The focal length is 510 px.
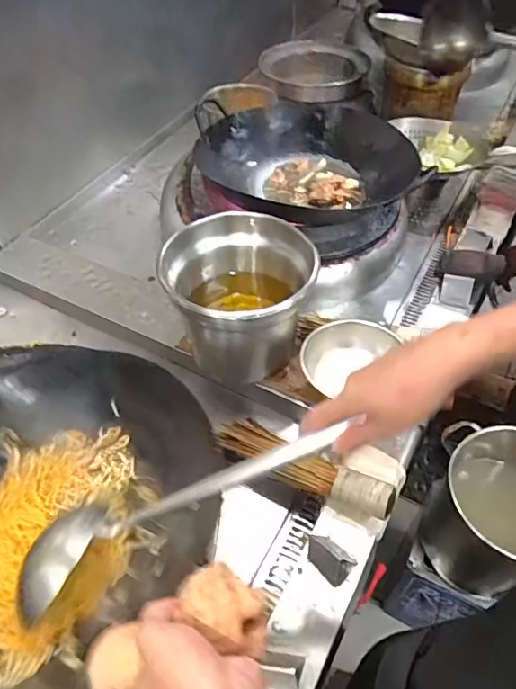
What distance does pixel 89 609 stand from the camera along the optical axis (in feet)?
1.757

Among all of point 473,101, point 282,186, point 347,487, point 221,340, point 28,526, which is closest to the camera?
point 28,526

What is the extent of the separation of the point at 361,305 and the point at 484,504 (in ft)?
1.549

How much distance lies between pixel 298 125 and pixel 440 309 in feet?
1.736

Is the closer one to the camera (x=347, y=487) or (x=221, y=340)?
(x=347, y=487)

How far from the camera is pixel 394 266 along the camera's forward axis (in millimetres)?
1095

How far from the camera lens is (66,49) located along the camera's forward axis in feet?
4.728

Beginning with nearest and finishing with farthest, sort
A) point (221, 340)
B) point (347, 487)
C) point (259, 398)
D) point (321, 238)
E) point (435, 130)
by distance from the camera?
point (347, 487) < point (221, 340) < point (259, 398) < point (321, 238) < point (435, 130)

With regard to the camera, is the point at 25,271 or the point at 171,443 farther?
the point at 25,271

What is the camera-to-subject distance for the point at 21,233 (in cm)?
115.3

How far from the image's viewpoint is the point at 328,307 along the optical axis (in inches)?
40.62

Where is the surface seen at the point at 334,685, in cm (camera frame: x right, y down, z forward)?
(17.1, 75.8, 113.9)

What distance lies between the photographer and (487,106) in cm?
156.0

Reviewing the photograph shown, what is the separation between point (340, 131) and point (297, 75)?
0.505 m

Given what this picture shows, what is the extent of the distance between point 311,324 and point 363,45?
104.3 centimetres

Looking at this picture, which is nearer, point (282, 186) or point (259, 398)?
point (259, 398)

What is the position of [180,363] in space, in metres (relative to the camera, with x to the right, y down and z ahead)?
(-0.141, 0.035, 0.931)

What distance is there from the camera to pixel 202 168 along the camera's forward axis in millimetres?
1017

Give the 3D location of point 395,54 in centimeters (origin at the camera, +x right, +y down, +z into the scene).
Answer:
(32.9, -69.5, 122.9)

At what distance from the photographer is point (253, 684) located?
0.334 meters

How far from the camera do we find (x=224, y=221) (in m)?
0.814

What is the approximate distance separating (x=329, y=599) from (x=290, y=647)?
7.1cm

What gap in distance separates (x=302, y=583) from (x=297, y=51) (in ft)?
4.522
